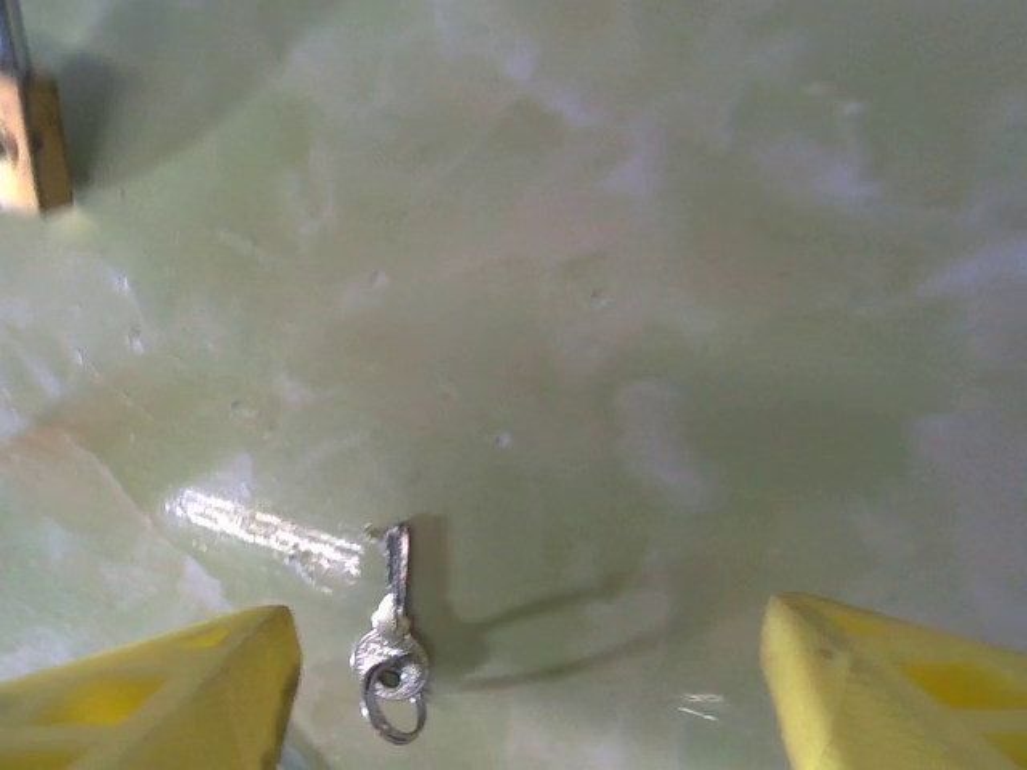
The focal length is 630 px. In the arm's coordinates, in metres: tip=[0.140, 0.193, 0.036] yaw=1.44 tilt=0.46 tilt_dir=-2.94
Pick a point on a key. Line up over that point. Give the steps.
Key: pixel (393, 634)
Where the gripper would land: (550, 576)
Gap right in the picture ≈ -0.032 m
Gap up in the picture ≈ -0.012 m
Picture right, in the arm's axes = (cos(yaw), sin(yaw)) = (cos(1.44), sin(1.44)) = (0.130, 0.991)
Picture up, in the arm's axes = (-sin(yaw), cos(yaw)) = (-0.991, 0.130)
Move = gap right × picture right + gap up × picture up = -0.032 × (0.130, 0.991) + (-0.012) × (-0.991, 0.130) = (0.008, -0.033) m
New position = tip + move = (0.140, 0.193) + (0.008, -0.033) = (0.148, 0.160) m
Length of the move = √(0.008² + (-0.033)²) = 0.034 m
Lined up before moving (within 0.02 m)? 0.034 ≥ 0.02, so no
